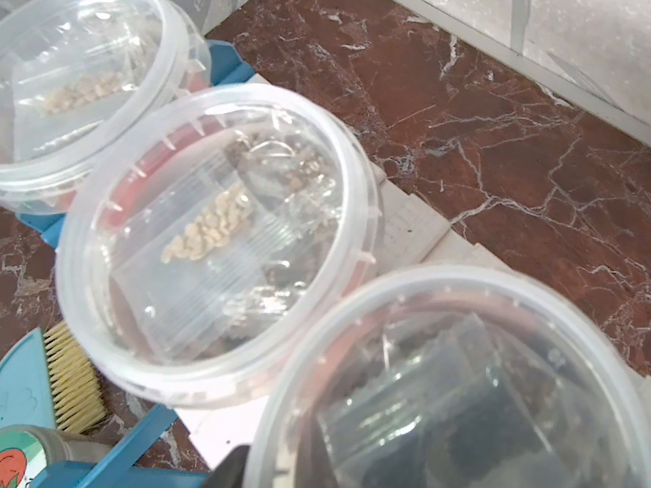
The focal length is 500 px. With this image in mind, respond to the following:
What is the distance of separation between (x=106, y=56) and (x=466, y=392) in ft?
0.444

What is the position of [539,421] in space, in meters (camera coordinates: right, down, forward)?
(0.036, 0.028, 0.083)

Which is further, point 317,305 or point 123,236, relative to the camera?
point 123,236

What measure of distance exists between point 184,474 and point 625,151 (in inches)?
17.70

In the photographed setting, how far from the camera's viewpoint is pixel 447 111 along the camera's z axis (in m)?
0.525

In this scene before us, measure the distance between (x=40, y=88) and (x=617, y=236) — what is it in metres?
0.424

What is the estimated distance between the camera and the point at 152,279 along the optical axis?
125mm

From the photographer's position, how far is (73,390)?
1.732 ft

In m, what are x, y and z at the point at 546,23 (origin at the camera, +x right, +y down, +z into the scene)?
(0.232, -0.218, 0.479)

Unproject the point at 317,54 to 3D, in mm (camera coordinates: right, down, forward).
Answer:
(-7, -217, 618)

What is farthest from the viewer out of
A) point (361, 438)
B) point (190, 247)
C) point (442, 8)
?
point (442, 8)

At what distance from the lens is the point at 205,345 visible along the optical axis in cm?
11.1

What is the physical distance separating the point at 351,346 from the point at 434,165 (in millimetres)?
430

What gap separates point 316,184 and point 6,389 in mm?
531

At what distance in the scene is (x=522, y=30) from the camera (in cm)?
51.5

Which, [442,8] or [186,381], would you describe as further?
[442,8]

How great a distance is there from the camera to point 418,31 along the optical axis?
22.97 inches

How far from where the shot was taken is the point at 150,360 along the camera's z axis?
0.374 ft

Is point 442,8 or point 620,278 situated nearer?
point 620,278

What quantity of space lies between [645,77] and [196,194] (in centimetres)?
46.8

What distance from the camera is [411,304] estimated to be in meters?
0.097

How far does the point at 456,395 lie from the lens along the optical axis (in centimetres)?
8.9

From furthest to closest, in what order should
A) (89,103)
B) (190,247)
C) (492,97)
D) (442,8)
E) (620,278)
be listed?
(442,8) → (492,97) → (620,278) → (89,103) → (190,247)
